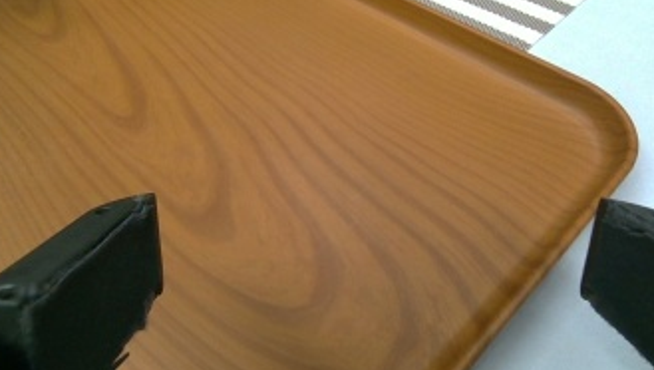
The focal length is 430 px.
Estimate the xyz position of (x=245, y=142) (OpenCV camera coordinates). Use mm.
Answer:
(-35, -18, 186)

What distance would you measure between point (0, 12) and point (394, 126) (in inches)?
10.20

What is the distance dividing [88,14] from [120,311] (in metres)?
0.246

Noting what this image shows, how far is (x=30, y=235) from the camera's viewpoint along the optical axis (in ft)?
0.547

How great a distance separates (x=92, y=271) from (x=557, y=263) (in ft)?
0.460

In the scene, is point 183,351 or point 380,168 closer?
point 183,351

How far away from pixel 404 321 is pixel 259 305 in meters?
0.047

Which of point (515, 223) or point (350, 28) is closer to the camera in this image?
point (515, 223)

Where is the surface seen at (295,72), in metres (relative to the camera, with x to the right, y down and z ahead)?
(-0.016, -0.055, 0.210)

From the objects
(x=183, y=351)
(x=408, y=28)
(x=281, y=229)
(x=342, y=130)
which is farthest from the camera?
(x=408, y=28)

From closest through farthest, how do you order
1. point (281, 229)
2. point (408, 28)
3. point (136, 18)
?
point (281, 229) → point (408, 28) → point (136, 18)

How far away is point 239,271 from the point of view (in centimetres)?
15.1

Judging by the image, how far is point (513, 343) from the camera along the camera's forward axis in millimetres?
133

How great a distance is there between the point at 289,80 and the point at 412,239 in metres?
0.101

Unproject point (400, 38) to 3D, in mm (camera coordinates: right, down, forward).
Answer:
(38, -75, 219)

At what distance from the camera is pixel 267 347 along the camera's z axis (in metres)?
0.135

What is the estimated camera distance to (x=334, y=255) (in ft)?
0.496

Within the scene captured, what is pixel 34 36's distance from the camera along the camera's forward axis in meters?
0.246

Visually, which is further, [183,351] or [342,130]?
[342,130]

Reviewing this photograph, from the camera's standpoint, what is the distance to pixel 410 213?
15.9 cm

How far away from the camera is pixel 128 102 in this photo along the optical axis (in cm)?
20.6

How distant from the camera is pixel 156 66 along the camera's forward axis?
22.1 cm

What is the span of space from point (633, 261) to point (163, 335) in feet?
0.424
